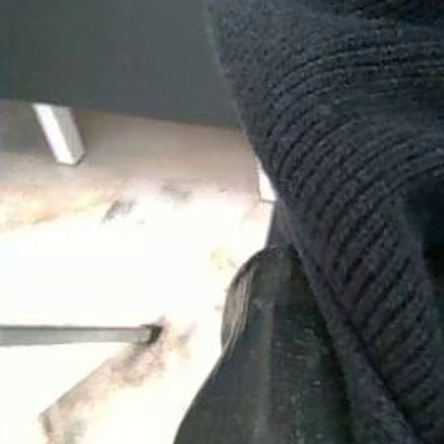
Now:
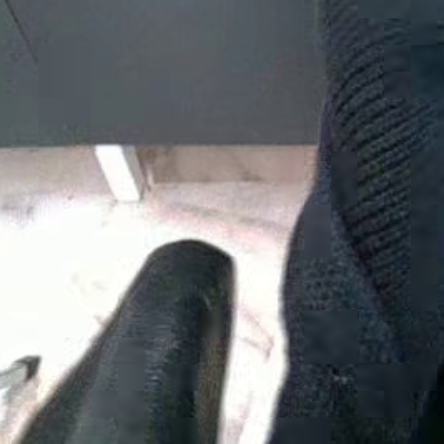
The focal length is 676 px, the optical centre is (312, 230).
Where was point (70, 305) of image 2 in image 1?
[205, 275]
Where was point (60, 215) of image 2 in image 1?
[211, 202]
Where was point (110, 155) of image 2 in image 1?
hidden
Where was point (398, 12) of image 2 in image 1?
moved
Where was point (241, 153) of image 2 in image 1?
hidden
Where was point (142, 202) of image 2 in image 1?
hidden
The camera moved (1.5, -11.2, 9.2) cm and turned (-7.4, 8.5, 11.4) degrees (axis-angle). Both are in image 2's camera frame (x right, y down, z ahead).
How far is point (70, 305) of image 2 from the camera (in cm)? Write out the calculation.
Match in image 1: (205, 275)
Lens distortion: small
Corrected for the turn = (205, 275) rotated by (7.4, -8.5, -11.4) degrees = (103, 219)
Shift in y = 219 − 305 = -86 px
Pixels from centre = 219 − 230 = -11 px
Depth = (focal length × move down − pixels from centre × move ahead) / shift = (676 × (-11.2) − (-11) × 9.2) / (-86) = (-7571.2 − (-101.2)) / (-86) = -7470 / (-86) = 86.9 cm
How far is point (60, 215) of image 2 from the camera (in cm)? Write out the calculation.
Match in image 1: (211, 202)
Lens distortion: small
Corrected for the turn = (211, 202) rotated by (7.4, -8.5, -11.4) degrees = (91, 143)
Shift in y = 143 − 215 = -72 px
Pixels from centre = 143 − 230 = -87 px
Depth = (focal length × move down − pixels from centre × move ahead) / shift = (676 × (-11.2) − (-87) × 9.2) / (-72) = (-7571.2 − (-800.4)) / (-72) = -6770.8 / (-72) = 94.0 cm
